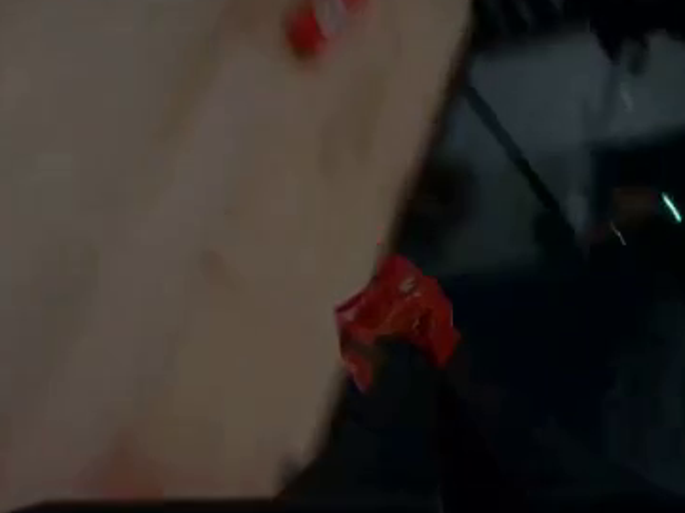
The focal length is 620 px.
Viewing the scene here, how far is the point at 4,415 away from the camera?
1.018ft

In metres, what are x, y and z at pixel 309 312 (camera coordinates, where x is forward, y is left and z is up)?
(0.448, 0.023, -0.040)

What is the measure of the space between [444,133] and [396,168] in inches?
3.02

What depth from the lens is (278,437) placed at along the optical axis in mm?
425

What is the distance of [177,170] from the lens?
14.92 inches

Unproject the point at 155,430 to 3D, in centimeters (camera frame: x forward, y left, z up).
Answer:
(36.4, 10.8, -10.1)

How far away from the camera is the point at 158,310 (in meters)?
0.368

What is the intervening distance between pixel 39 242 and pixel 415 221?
0.292 metres

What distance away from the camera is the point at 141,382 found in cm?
35.9

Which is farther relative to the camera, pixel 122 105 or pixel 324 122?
pixel 324 122

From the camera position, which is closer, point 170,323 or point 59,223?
point 59,223

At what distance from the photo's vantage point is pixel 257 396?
0.415m

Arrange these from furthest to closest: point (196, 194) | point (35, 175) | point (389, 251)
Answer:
point (389, 251)
point (196, 194)
point (35, 175)

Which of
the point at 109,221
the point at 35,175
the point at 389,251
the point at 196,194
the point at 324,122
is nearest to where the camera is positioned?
the point at 35,175

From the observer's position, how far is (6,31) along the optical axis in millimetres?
315

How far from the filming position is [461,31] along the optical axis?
0.592 m

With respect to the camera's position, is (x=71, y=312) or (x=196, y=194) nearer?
(x=71, y=312)

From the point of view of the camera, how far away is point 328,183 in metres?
0.465

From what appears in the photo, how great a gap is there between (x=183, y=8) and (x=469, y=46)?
0.314m

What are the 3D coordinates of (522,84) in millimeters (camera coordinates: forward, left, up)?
(2480, -737, 705)

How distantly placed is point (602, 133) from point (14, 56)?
121.65 inches

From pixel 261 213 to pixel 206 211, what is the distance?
0.042 metres

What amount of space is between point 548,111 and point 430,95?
227.9 centimetres
